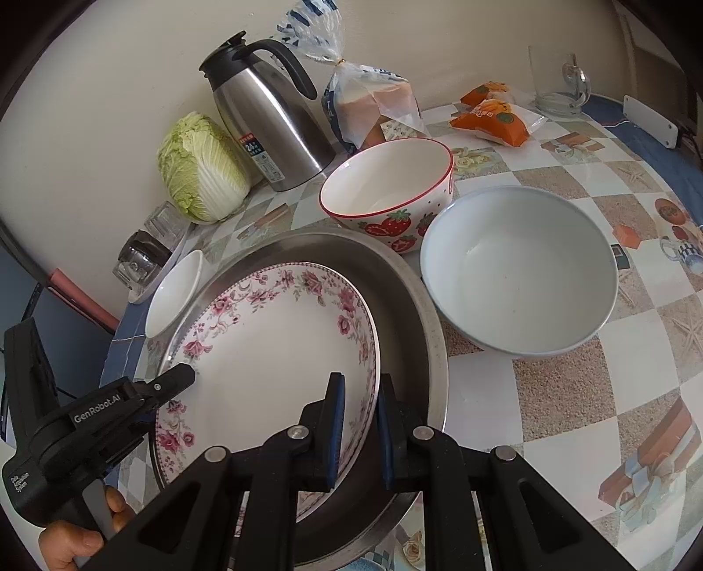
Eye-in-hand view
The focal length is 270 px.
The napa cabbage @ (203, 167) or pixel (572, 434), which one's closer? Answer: pixel (572, 434)
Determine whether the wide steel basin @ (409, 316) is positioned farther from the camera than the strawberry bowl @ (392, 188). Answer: no
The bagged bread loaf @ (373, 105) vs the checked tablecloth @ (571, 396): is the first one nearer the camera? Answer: no
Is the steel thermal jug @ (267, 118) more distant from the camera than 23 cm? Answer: yes
